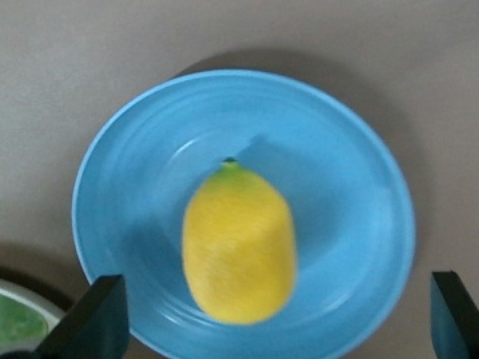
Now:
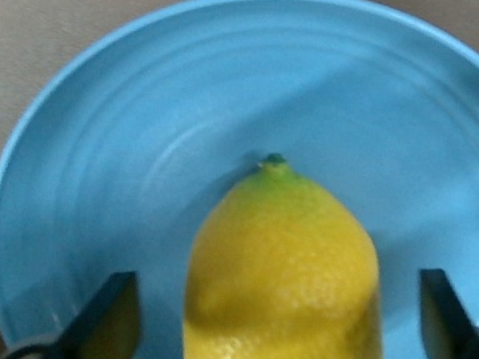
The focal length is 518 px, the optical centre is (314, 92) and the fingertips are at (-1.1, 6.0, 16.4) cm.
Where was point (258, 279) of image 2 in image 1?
[217, 223]
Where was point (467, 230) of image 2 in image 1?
[350, 195]
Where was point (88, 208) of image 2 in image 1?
[131, 189]
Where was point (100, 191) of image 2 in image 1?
[138, 177]
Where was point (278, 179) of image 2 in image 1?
[230, 170]
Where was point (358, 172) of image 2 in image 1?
[286, 165]
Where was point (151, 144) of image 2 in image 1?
[167, 150]
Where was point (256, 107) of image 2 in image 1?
[227, 128]
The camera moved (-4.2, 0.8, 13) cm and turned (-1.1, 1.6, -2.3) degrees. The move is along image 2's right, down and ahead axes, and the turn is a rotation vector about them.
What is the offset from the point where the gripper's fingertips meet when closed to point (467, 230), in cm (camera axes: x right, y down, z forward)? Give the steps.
Same point in image 1: (350, 195)
Lens distortion: small
With the camera's turn undone = (350, 195) rotated by (1.1, -1.6, 2.3) degrees = (331, 186)
Shift in x = 331 − 467 = -136 px
Pixels from centre = 331 − 314 = 17 px
Depth = (focal length × move right − pixels from centre × move ahead) ÷ shift = (518 × (-4.2) − 17 × 13) ÷ (-136) = (-2175.6 − 221) ÷ (-136) = -2396.6 ÷ (-136) = 17.6 cm
Right of the camera = (x − centre x) × depth ÷ focal length = (467 − 314) × 17.6 ÷ 518 = 5.2 cm
Down from the camera = (y − centre y) × depth ÷ focal length = (230 − 92) × 17.6 ÷ 518 = 4.7 cm
From the fingertips = (right, down, depth) − fingertips = (5.2, 4.7, 17.6) − (-1.1, 6.0, 16.4) = (6.3, -1.3, 1.2) cm
Between the fingers? no
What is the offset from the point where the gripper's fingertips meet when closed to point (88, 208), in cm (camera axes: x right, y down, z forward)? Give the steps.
Same point in image 1: (131, 189)
Lens distortion: small
With the camera's turn undone = (131, 189) rotated by (1.1, -1.6, 2.3) degrees = (112, 172)
Shift in y = 172 − 208 = -36 px
Pixels from centre = 172 − 92 = 80 px
Depth = (focal length × move down − pixels from centre × move ahead) ÷ shift = (518 × 0.8 − 80 × 13) ÷ (-36) = (414.4 − 1040) ÷ (-36) = -625.6 ÷ (-36) = 17.4 cm
Right of the camera = (x − centre x) × depth ÷ focal length = (88 − 314) × 17.4 ÷ 518 = -7.6 cm
Down from the camera = (y − centre y) × depth ÷ focal length = (208 − 92) × 17.4 ÷ 518 = 3.9 cm
From the fingertips = (right, down, depth) − fingertips = (-7.6, 3.9, 17.4) − (-1.1, 6.0, 16.4) = (-6.5, -2.1, 1.0) cm
Between the fingers? no
